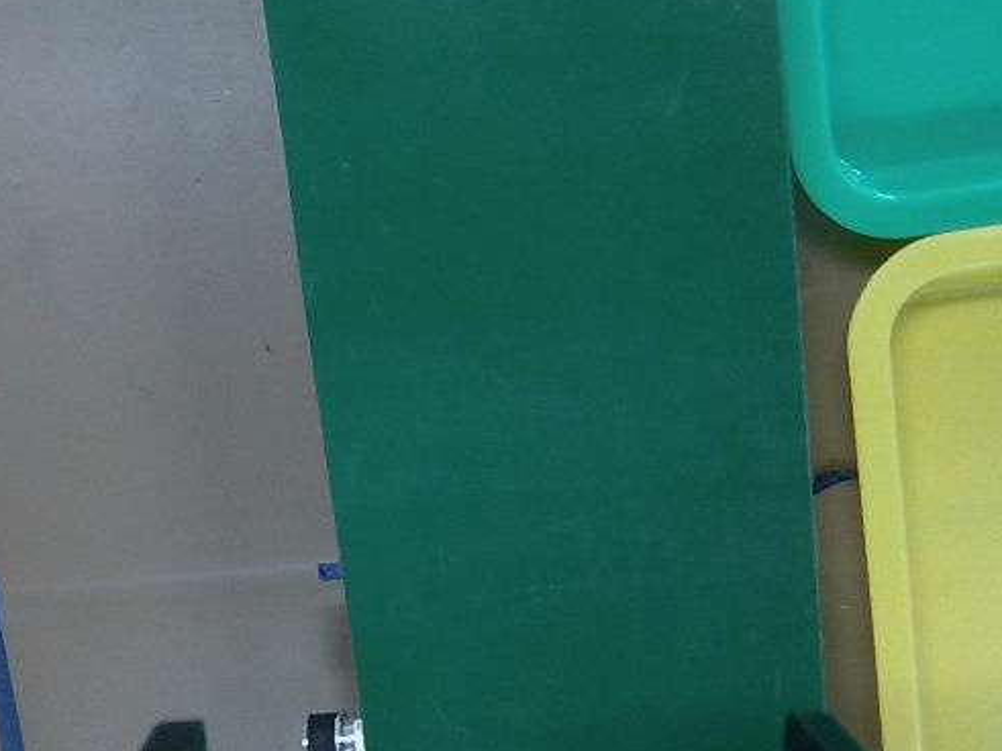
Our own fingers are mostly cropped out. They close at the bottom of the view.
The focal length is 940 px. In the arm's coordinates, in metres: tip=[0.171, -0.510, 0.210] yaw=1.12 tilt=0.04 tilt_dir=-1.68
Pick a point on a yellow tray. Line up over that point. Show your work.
Yellow tray: pixel (958, 345)
Where the gripper would land: (477, 538)
Offset right in the picture ≈ 0.180 m
Offset up in the picture ≈ 0.054 m
Picture right, in the arm's axes = (cos(yaw), sin(yaw)) = (cos(1.12), sin(1.12)) = (0.436, 0.900)
Picture up, in the arm's axes = (-sin(yaw), cos(yaw)) = (-0.900, 0.436)
Move = offset right * picture right + offset up * picture up = 0.180 * (0.436, 0.900) + 0.054 * (-0.900, 0.436) = (0.030, 0.186) m
Target = tip + move = (0.171, -0.510) + (0.030, 0.186) = (0.201, -0.324) m
Length of the move = sqrt(0.030^2 + 0.186^2) = 0.188 m
Lined up to begin with (within 0.02 m)? 0.188 >= 0.02, so no
